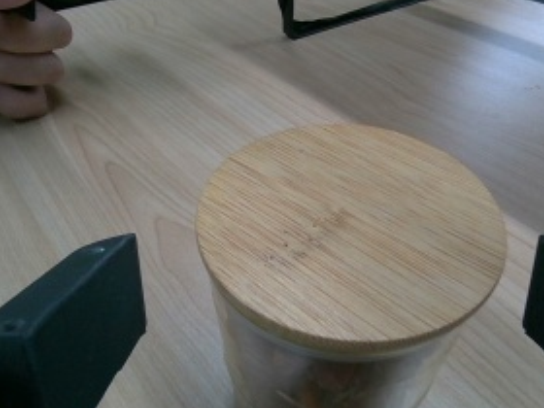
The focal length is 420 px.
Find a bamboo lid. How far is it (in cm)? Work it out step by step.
Pixel: (352, 228)
Opposite edges: (199, 238), (504, 238)
Size in pixels = 504 - 199 = 305 px
True size ≈ 7.1 cm
Depth = focal length × true size / size in pixels = 420 × 7.1 / 305 = 9.8 cm
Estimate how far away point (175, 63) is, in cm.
37.9
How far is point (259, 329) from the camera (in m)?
0.09
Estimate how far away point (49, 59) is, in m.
0.28
